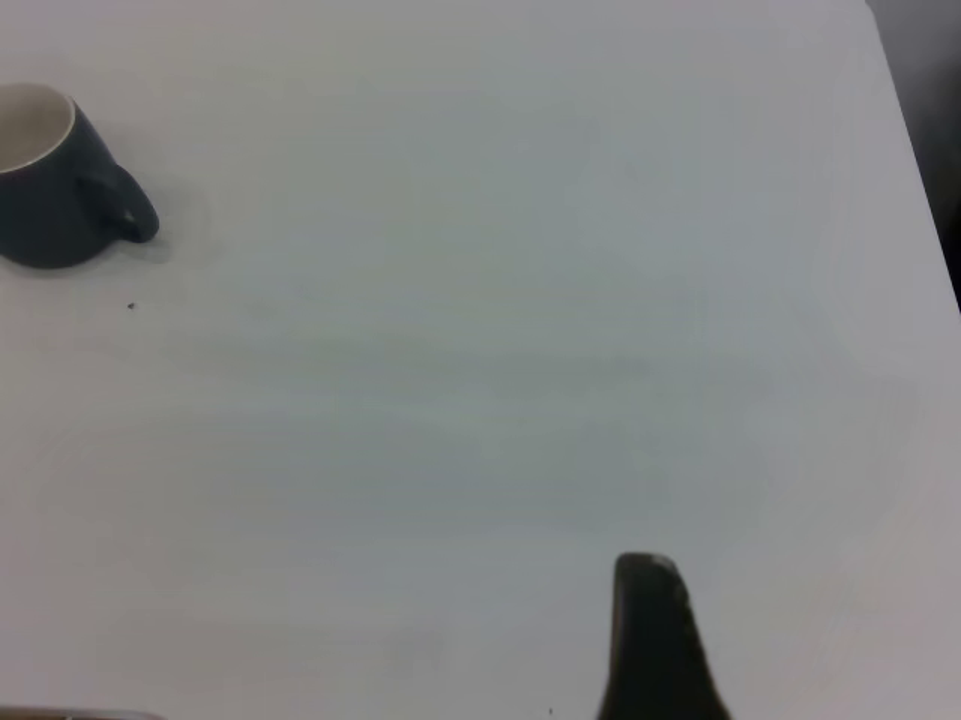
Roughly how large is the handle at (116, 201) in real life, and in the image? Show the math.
Actual span ≈ 5.4 cm
Edge pixels: (95, 171), (145, 240)
Span in pixels = √((145 - 95)² + (240 - 171)²) = 85 px
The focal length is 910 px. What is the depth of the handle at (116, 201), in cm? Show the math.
Depth = focal length · actual span / span in pixels = 910 · 5.4 / 85 = 57.8 cm
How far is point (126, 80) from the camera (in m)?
0.681
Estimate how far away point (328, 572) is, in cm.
48.1
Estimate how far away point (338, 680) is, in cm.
45.2
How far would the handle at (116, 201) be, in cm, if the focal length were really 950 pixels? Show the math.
Depth = focal length · actual span / span in pixels = 950 · 5.4 / 85 = 60.4 cm
